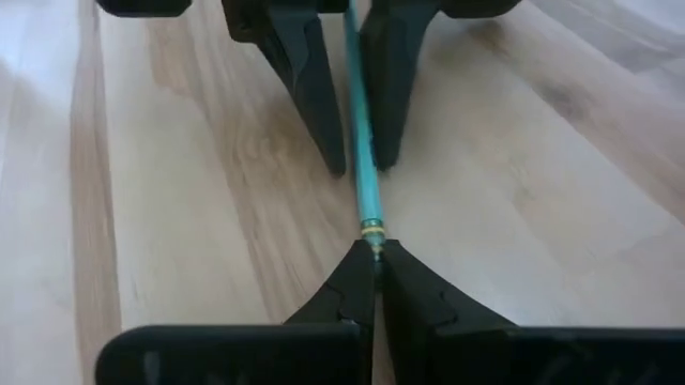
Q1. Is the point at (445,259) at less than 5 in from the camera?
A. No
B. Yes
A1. B

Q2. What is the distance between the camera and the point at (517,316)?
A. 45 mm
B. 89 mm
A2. B

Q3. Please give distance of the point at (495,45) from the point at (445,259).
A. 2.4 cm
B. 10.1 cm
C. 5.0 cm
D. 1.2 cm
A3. B

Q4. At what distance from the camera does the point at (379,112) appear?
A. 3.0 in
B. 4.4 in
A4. B

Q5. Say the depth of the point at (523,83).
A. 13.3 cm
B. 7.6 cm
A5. A

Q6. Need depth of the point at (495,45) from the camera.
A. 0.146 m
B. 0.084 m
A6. A

